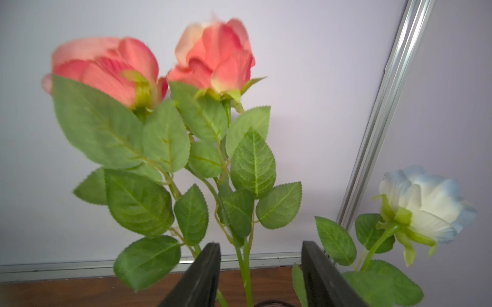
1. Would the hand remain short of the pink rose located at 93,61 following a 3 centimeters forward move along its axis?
yes
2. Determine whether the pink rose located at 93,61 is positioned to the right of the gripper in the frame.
no
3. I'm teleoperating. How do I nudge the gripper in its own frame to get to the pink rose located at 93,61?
left by 10.3 centimeters, up by 8.8 centimeters, forward by 6.1 centimeters
